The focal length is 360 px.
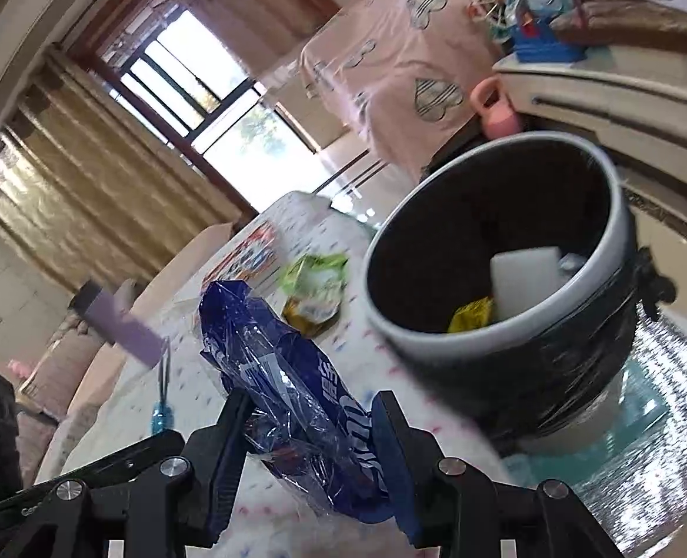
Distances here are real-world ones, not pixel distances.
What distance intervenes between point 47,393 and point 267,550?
239.4 cm

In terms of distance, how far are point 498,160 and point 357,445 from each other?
0.266 m

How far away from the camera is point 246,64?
2934 millimetres

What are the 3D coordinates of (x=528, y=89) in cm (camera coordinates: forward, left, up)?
(97.7, -62.9, 63.8)

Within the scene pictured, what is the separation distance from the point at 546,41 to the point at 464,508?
114.6 centimetres

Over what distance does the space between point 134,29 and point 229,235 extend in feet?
6.656

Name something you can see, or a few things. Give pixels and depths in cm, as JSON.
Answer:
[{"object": "white-rimmed trash bin", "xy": [502, 277], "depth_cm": 21.6}, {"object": "crumpled dark-blue plastic wrapper", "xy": [290, 395], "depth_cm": 10.5}]

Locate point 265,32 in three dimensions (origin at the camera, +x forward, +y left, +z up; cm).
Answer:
(279.2, 66.4, 234.7)

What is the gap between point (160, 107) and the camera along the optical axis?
3.132 metres

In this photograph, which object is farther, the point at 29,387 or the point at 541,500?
the point at 29,387

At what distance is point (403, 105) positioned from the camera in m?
1.258

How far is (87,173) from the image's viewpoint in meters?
1.937

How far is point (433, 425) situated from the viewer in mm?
178

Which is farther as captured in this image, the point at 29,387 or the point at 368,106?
the point at 29,387

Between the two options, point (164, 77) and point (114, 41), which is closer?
point (114, 41)

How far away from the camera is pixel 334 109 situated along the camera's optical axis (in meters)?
1.890

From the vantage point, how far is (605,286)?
0.138 m

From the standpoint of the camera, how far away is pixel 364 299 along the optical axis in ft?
0.818
